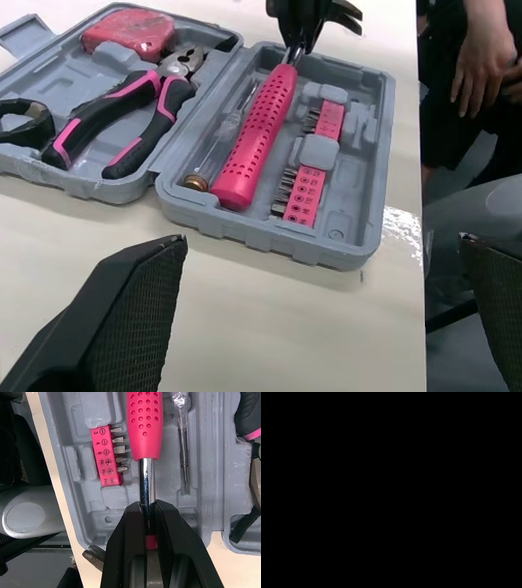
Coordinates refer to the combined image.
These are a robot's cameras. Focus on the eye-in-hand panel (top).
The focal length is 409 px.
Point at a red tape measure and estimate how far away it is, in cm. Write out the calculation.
Location: (129, 32)
Opposite edges: (88, 27), (174, 38)
Size in pixels = sqrt((174 - 88)^2 + (38 - 27)^2) = 87 px
True size ≈ 6.5 cm
Distance = focal length * true size / size in pixels = 409 * 6.5 / 87 = 30.6 cm
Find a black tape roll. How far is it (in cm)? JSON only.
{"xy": [3, 119], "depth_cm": 24.5}
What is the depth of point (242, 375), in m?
0.175
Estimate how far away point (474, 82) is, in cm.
69.7
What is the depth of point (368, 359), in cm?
18.8
